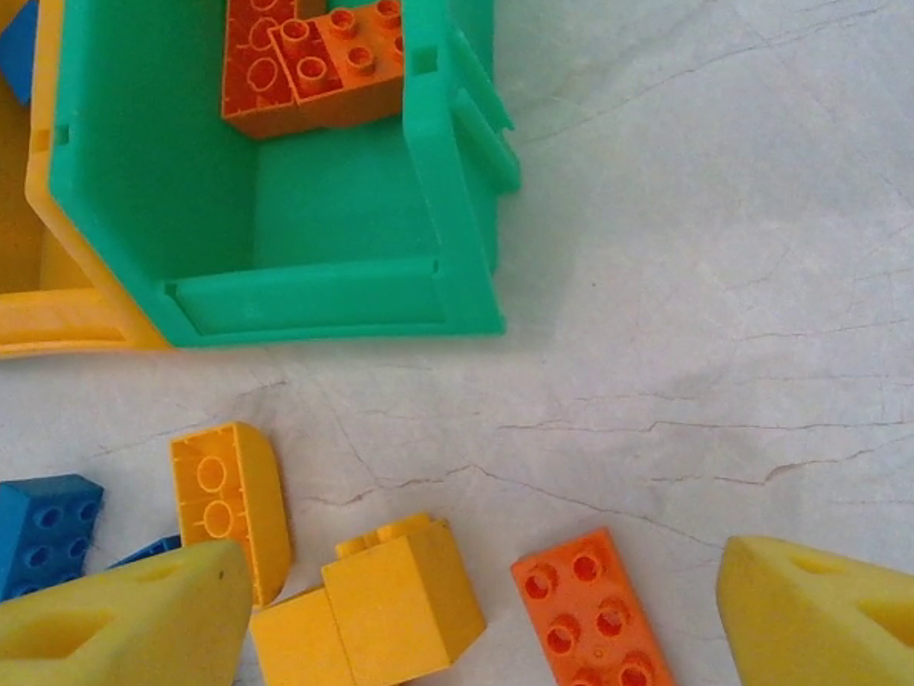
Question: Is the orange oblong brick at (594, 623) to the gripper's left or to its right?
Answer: Right.

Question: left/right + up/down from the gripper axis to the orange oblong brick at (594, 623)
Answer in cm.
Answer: Right: 3.4 cm, down: 7.6 cm.

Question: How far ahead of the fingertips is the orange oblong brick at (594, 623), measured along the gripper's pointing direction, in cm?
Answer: About 5.1 cm.

